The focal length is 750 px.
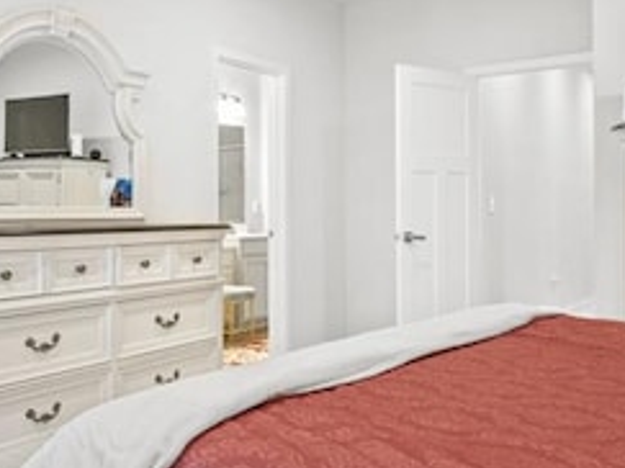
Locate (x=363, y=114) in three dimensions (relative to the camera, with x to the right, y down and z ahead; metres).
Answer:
(0.34, -0.88, 5.48)

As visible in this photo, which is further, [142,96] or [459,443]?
[142,96]

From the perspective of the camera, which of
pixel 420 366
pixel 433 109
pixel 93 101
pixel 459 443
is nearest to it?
pixel 459 443

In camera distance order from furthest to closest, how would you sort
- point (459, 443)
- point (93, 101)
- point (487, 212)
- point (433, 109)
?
point (487, 212)
point (433, 109)
point (93, 101)
point (459, 443)

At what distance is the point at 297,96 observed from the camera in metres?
5.05

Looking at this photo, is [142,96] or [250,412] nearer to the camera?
[250,412]

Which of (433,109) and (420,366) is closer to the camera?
(420,366)

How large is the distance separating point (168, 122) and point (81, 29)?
80 cm

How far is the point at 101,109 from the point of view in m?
3.44

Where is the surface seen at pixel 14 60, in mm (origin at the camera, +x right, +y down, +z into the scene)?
(-1281, -744, 3045)

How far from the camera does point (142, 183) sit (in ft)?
12.0

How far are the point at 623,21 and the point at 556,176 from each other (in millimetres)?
3396

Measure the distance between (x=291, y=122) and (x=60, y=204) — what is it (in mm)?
2153

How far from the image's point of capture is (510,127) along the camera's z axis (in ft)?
21.6

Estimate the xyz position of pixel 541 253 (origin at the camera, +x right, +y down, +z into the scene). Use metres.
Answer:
(2.02, 0.16, 7.07)

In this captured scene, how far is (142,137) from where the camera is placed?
367 cm

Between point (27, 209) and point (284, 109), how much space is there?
2305mm

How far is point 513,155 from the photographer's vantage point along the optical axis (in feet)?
21.8

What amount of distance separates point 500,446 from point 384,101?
14.6 feet

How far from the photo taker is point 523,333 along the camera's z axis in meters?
2.17

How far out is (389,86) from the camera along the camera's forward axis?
17.6ft

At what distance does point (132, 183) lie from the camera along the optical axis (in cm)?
358

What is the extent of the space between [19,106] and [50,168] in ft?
0.96
